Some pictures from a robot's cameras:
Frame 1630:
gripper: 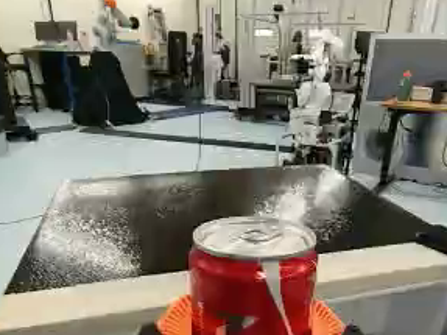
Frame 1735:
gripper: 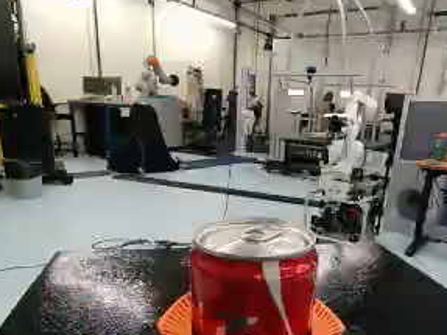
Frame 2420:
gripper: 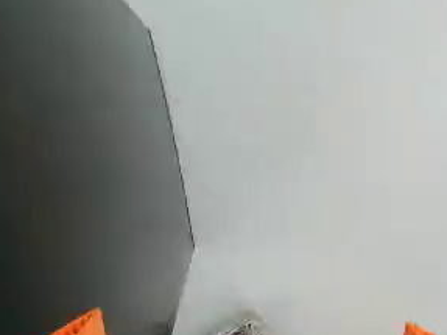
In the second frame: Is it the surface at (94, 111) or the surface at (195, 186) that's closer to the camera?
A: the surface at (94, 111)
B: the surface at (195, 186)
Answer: B
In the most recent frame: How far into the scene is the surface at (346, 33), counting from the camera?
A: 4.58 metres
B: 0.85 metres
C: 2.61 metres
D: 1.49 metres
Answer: B
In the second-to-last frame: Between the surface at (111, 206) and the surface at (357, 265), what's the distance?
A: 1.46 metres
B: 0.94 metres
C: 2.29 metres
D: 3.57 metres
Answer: D
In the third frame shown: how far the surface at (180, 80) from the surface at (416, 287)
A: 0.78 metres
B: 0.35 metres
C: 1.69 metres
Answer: A
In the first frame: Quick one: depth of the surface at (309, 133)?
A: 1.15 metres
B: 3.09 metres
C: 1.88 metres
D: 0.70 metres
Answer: B
